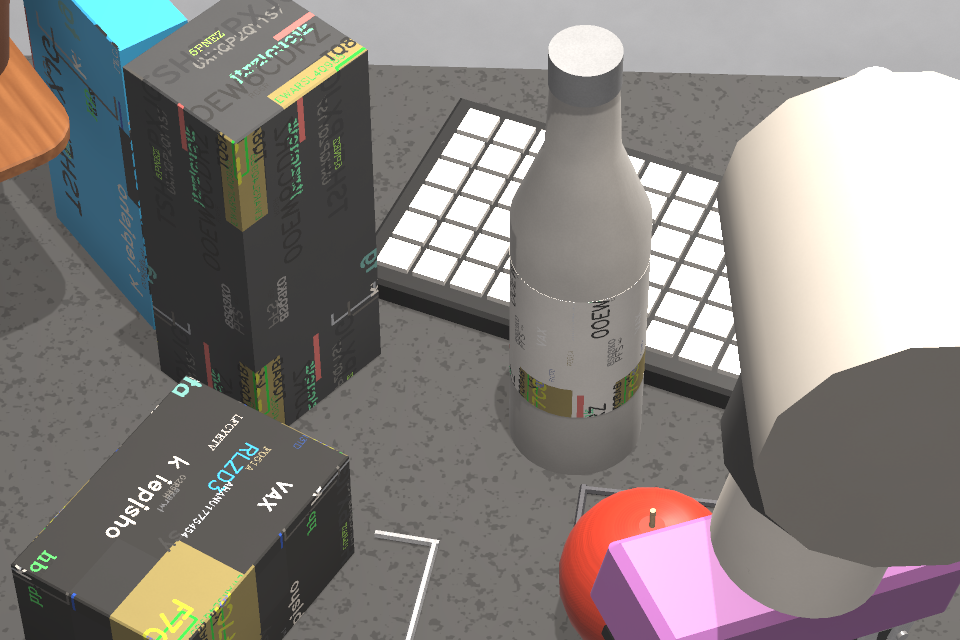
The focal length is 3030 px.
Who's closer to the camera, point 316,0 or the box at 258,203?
The box at 258,203 is closer.
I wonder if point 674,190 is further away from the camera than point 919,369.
yep
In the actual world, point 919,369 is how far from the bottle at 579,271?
The distance is about 0.39 m.
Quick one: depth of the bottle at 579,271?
Roughly 1.26 m from the viewpoint.
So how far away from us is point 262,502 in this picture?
Approximately 1.26 m.
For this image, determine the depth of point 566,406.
Approximately 1.32 m.
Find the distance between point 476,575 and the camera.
Somewhere near 1.32 m.
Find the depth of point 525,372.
It's roughly 1.32 m from the lens.
